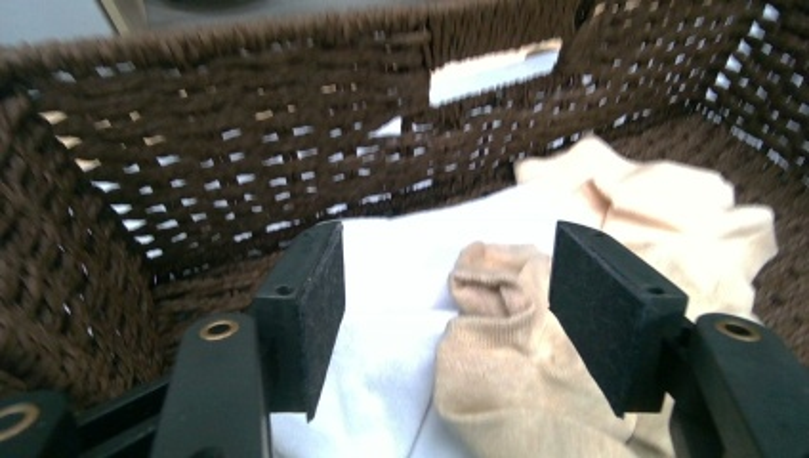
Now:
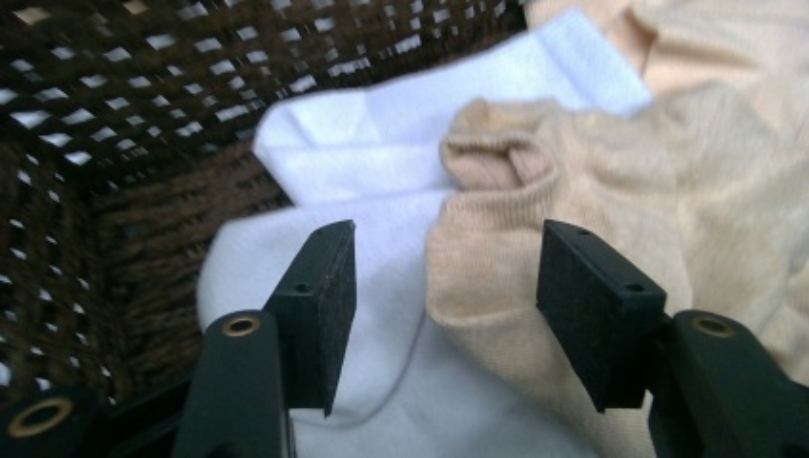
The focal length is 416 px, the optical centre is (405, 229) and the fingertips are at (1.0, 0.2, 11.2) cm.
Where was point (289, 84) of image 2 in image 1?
[326, 208]
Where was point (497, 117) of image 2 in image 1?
[490, 257]
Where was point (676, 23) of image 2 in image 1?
[625, 195]
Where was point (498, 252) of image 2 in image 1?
[489, 365]
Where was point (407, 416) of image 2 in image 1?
out of view
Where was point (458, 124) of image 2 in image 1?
[462, 262]
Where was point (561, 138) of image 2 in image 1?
[538, 280]
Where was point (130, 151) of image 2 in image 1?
[193, 251]
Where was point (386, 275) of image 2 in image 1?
[398, 376]
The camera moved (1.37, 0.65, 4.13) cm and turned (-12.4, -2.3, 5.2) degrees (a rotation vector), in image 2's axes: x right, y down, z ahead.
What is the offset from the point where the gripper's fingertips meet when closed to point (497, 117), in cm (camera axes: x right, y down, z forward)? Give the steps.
In image 1: (490, 257)
Lens distortion: small
Corrected for the turn = (490, 257) rotated by (12.4, 2.3, -5.2) degrees = (507, 158)
Disparity in y = 158 − 117 = 41 px
Pixels from centre = 158 − 229 = -71 px
Depth = (focal length × move down − pixels from centre × move ahead) ÷ disparity = (416 × 0.65 − (-71) × 4.13) ÷ 41 = (270.4 − (-293.23)) ÷ 41 = 563.63 ÷ 41 = 13.7 cm
Right of the camera = (x − centre x) × depth ÷ focal length = (497 − 405) × 13.7 ÷ 416 = 3.0 cm
Down from the camera = (y − centre y) × depth ÷ focal length = (117 − 229) × 13.7 ÷ 416 = -3.7 cm
From the fingertips = (right, down, depth) − fingertips = (3.0, -3.7, 13.7) − (1.0, 0.2, 11.2) = (2.0, -3.9, 2.5) cm
If I closed now, would that point be between the fingertips? no
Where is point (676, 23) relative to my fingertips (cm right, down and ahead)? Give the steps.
In image 1: (625, 195)
Lens distortion: small
Corrected for the turn = (625, 195) rotated by (12.4, 2.3, -5.2) degrees = (650, 77)
Disparity in y = 77 − 23 = 54 px
Pixels from centre = 77 − 229 = -152 px
Depth = (focal length × move down − pixels from centre × move ahead) ÷ disparity = (416 × 0.65 − (-152) × 4.13) ÷ 54 = (270.4 − (-627.76)) ÷ 54 = 898.16 ÷ 54 = 16.6 cm
Right of the camera ≈ 11.0 cm
Down from the camera ≈ -8.3 cm
From the fingertips = (right, down, depth) − fingertips = (11.0, -8.3, 16.6) − (1.0, 0.2, 11.2) = (10.0, -8.5, 5.4) cm
If I closed now, would that point be between the fingertips? no
